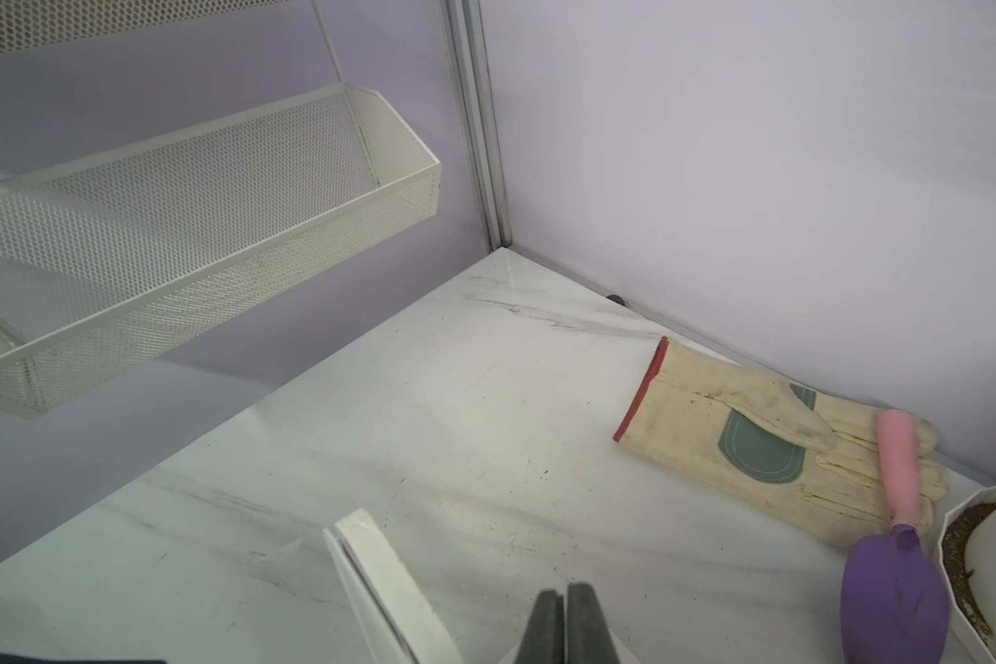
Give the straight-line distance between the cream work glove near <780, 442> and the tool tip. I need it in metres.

The fingertips are 0.335 m from the cream work glove near <780, 442>.

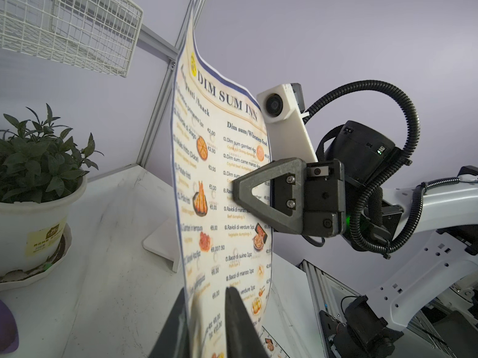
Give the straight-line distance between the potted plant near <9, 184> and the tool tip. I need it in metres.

The fingertips are 0.309 m from the potted plant near <9, 184>.

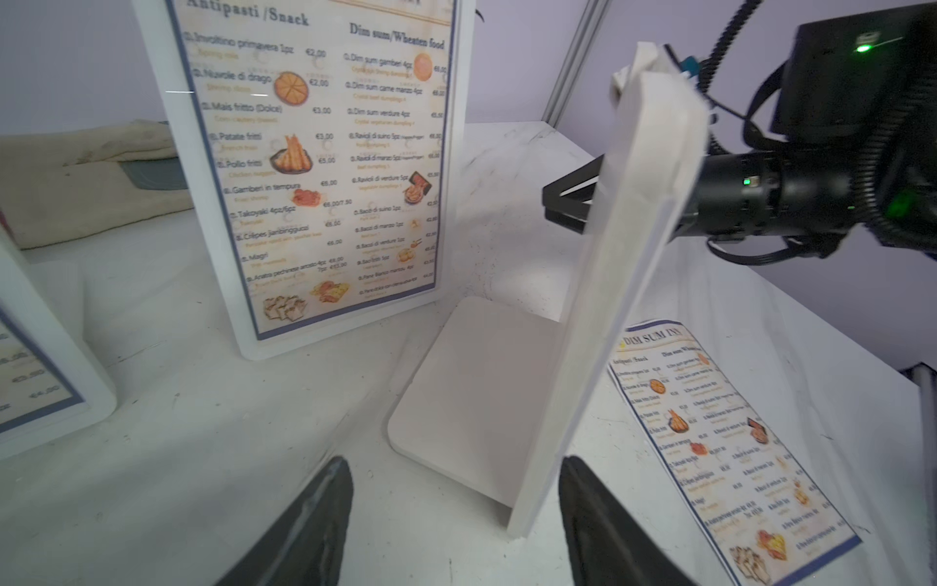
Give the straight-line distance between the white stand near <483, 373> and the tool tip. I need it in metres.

The fingertips are 0.174 m from the white stand near <483, 373>.

